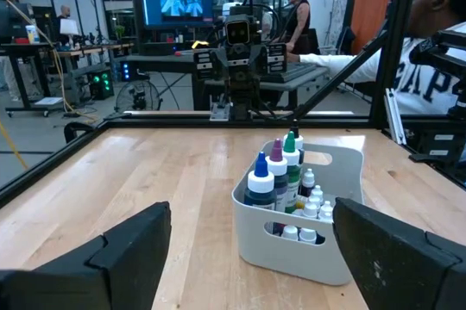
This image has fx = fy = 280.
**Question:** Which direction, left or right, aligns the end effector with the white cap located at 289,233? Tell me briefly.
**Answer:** Horizontally, the white cap located at 289,233 is offset from the gripper to the right.

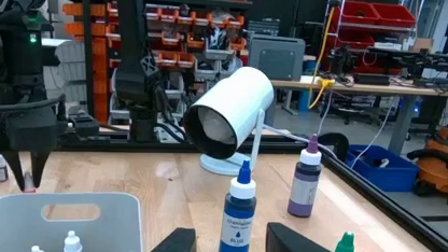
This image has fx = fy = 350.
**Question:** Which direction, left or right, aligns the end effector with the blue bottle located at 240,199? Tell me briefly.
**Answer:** Horizontally, the blue bottle located at 240,199 is offset from the gripper to the right.

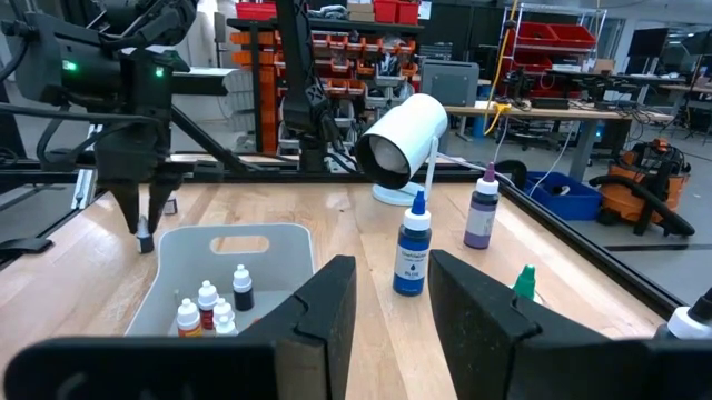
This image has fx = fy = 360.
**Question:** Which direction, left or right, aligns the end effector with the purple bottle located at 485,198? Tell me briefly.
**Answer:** Horizontally, the purple bottle located at 485,198 is offset from the gripper to the right.

